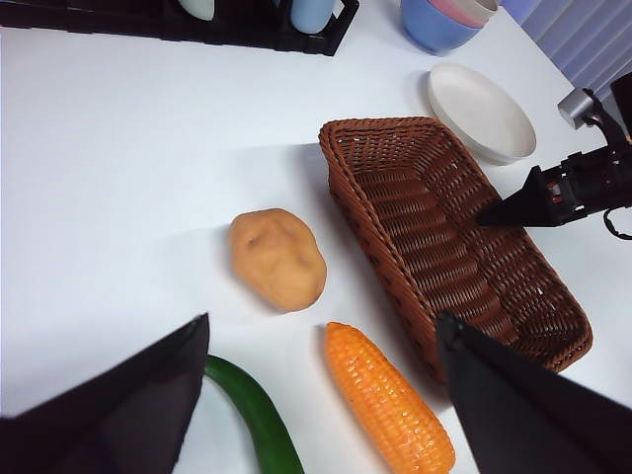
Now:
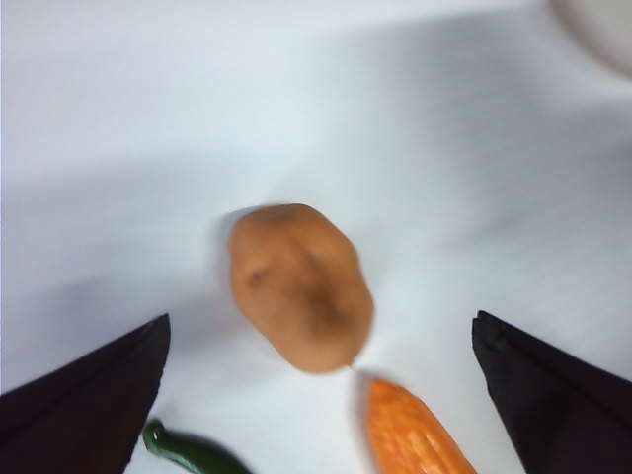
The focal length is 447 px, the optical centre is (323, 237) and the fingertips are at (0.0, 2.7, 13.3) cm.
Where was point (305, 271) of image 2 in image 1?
[283, 235]
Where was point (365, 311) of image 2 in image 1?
[321, 266]
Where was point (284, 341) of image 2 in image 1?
[272, 278]
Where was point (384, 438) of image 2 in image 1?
[337, 351]
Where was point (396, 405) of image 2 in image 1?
[345, 330]
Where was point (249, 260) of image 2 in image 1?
[247, 232]
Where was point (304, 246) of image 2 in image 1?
[282, 223]
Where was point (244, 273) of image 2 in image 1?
[243, 241]
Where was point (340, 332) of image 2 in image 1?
[307, 271]
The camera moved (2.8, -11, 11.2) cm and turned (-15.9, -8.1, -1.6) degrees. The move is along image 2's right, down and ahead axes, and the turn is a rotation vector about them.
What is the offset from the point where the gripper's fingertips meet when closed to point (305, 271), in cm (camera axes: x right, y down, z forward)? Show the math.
Match in image 1: (283, 235)
Lens distortion: small
Corrected for the turn = (283, 235) rotated by (15.9, 8.1, 1.6) degrees = (348, 107)
Shift in y = 107 - 271 = -164 px
Pixels from centre = 107 - 237 = -130 px
Depth = (focal length * move down - pixels from centre * move ahead) / shift = (447 * (-11) - (-130) * 11.2) / (-164) = (-4917 - (-1456)) / (-164) = -3461 / (-164) = 21.1 cm
Right of the camera = (x - centre x) * depth / focal length = (305 - 323) * 21.1 / 447 = -0.8 cm
Down from the camera = (y - centre y) * depth / focal length = (271 - 237) * 21.1 / 447 = 1.6 cm
Offset = (right, down, depth) - fingertips = (-0.8, 1.6, 21.1) - (0.0, 2.7, 13.3) = (-0.8, -1.1, 7.8) cm
Between the fingers? no
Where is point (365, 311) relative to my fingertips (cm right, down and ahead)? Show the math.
Match in image 1: (321, 266)
Lens distortion: small
Corrected for the turn = (321, 266) rotated by (15.9, 8.1, 1.6) degrees = (387, 141)
Shift in y = 141 - 311 = -170 px
Pixels from centre = 141 - 237 = -96 px
Depth = (focal length * move down - pixels from centre * move ahead) / shift = (447 * (-11) - (-96) * 11.2) / (-170) = (-4917 - (-1075.2)) / (-170) = -3841.8 / (-170) = 22.6 cm
Right of the camera = (x - centre x) * depth / focal length = (365 - 323) * 22.6 / 447 = 2.1 cm
Down from the camera = (y - centre y) * depth / focal length = (311 - 237) * 22.6 / 447 = 3.7 cm
Offset = (right, down, depth) - fingertips = (2.1, 3.7, 22.6) - (0.0, 2.7, 13.3) = (2.1, 1.0, 9.3) cm
Between the fingers? no
